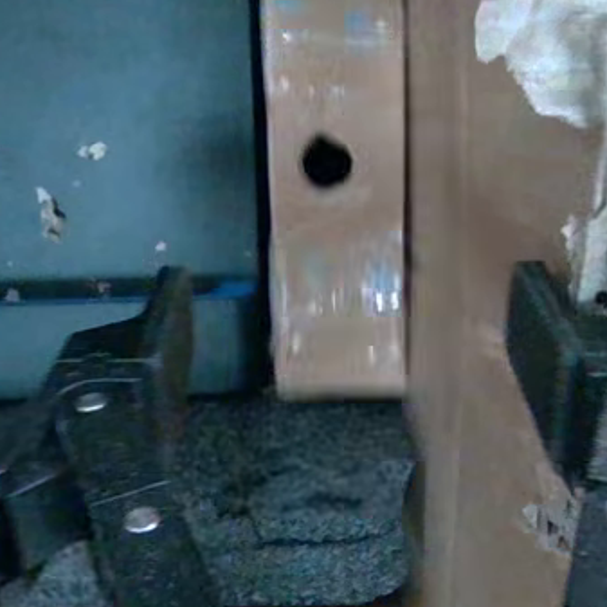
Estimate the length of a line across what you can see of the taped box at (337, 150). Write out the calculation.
True size ~ 4.1 cm
Edges: (268, 152), (403, 149)
Size in the image = sqrt((403 - 268)**2 + (152 - 149)**2) = 135 px
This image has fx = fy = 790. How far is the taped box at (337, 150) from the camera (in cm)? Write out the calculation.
Depth = focal length * true size / size in the image = 790 * 4.1 / 135 = 24.0 cm
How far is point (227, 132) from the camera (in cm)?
26.9
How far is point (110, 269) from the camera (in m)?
0.276
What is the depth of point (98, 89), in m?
0.262
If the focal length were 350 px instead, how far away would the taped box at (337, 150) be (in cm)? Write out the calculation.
Depth = focal length * true size / size in the image = 350 * 4.1 / 135 = 10.6 cm
